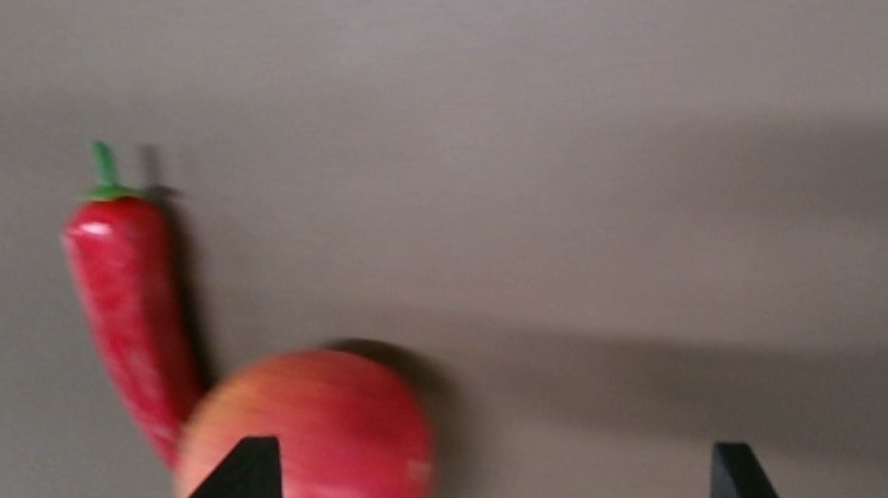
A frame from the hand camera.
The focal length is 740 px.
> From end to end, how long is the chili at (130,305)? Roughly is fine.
Approximately 12 centimetres.
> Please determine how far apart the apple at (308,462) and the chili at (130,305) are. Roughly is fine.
Approximately 10 centimetres.
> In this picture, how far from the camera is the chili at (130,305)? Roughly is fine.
Approximately 27 centimetres.
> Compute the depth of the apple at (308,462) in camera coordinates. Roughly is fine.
Approximately 22 centimetres.
